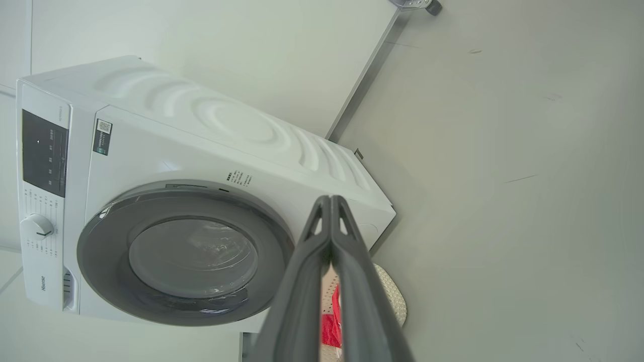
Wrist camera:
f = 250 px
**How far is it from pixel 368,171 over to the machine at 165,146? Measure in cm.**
Approx. 63.0 centimeters.

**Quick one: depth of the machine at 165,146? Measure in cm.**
Approx. 45.9 centimeters.

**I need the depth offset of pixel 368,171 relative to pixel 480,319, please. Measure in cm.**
Approx. 47.9 centimeters.

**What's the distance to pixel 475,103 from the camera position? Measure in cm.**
Approx. 55.5 centimeters.

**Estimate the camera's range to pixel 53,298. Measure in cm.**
Approx. 59.8 centimeters.

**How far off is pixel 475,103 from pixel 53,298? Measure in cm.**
Approx. 115.4 centimeters.

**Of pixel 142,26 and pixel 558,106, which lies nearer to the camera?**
Pixel 558,106.

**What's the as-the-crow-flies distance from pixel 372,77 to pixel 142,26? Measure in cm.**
Approx. 88.1 centimeters.

